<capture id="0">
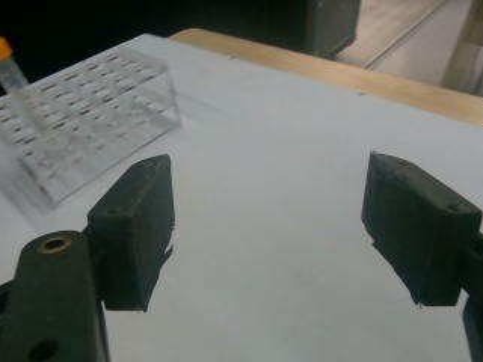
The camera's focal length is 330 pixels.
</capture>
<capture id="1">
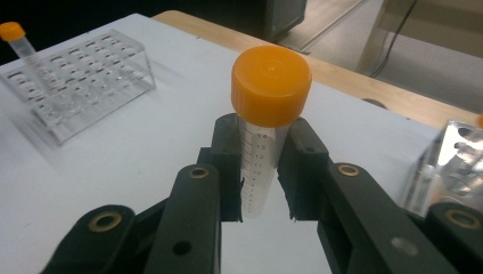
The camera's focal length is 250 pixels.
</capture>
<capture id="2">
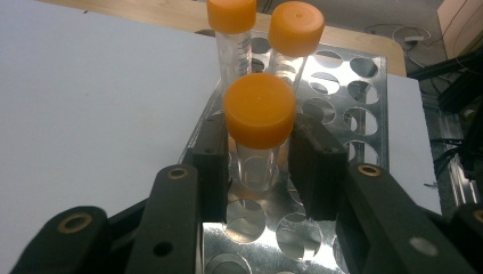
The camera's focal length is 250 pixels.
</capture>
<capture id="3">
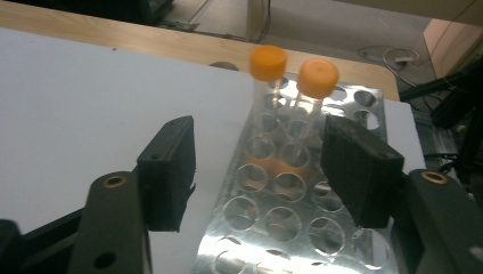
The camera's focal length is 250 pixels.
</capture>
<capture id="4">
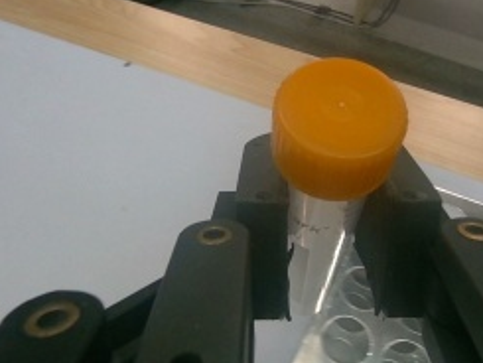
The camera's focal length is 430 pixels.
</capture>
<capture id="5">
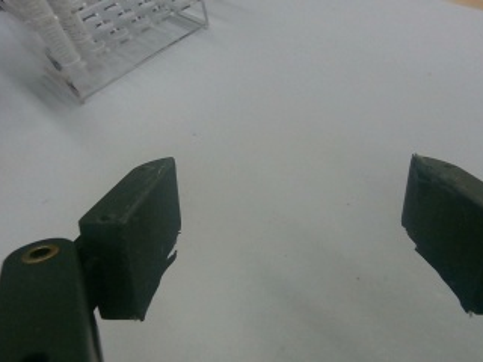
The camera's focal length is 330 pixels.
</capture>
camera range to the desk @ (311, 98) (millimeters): 261
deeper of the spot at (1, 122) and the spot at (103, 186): spot at (1, 122)
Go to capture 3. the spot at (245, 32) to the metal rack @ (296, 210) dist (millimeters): 1685
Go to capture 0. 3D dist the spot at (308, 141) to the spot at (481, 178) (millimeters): 154
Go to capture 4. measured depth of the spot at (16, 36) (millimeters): 397
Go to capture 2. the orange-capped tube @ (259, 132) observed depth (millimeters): 59
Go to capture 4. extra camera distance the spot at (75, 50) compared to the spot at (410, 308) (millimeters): 308
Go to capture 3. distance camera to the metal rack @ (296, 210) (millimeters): 140
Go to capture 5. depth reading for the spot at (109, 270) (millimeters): 74
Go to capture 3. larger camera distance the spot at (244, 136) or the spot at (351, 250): spot at (244, 136)
